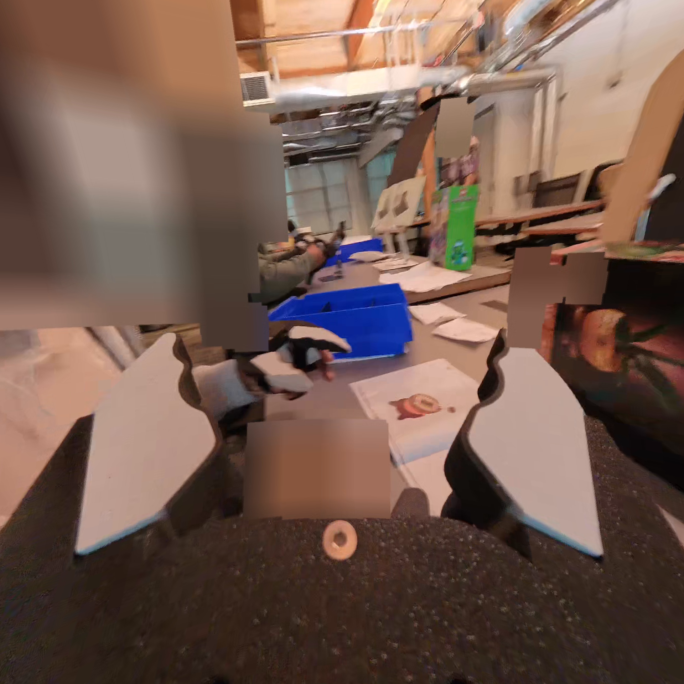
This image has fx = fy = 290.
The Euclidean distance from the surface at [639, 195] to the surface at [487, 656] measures 0.503 metres.
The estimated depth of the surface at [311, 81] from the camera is 3.933 metres.
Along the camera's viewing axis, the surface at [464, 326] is 0.623 metres out.
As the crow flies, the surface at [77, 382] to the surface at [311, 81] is 5.172 metres.
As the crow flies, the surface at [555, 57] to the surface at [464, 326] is 6.371 metres.
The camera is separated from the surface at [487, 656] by 0.038 metres.
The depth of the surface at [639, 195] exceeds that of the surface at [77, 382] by 0.108 metres.
